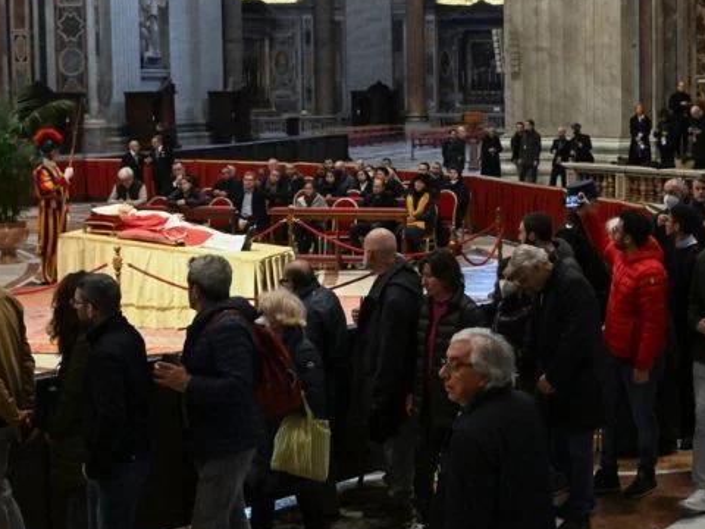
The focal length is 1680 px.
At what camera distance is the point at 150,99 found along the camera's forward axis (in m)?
39.9

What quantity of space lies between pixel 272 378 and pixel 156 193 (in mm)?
20758

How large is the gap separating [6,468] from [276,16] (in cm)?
4311

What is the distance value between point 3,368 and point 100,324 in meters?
0.92

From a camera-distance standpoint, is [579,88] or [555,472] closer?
[555,472]

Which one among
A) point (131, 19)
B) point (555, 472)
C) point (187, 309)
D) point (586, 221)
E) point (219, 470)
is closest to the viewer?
point (219, 470)

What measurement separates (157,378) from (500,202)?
18.6 meters

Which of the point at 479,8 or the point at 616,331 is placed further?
the point at 479,8

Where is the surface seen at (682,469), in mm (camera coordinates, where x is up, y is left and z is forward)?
(-1258, -2019, 10165)

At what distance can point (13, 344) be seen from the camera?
7766mm

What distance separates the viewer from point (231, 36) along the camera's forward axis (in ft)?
157

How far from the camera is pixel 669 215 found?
9.99 m

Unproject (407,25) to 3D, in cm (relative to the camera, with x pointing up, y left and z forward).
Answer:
(724, -168, 5101)

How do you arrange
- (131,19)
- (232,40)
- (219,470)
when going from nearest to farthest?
(219,470), (131,19), (232,40)

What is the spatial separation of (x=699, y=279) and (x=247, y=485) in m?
2.85

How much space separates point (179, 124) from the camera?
4421 centimetres

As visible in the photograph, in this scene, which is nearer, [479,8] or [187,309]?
[187,309]

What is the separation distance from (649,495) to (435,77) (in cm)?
4238

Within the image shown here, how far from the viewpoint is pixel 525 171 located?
88.8 feet

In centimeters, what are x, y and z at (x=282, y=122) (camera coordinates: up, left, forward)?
(416, 203, 4971)

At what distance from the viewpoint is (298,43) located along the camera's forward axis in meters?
50.5

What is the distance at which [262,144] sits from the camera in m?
38.1

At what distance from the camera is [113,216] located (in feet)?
53.7
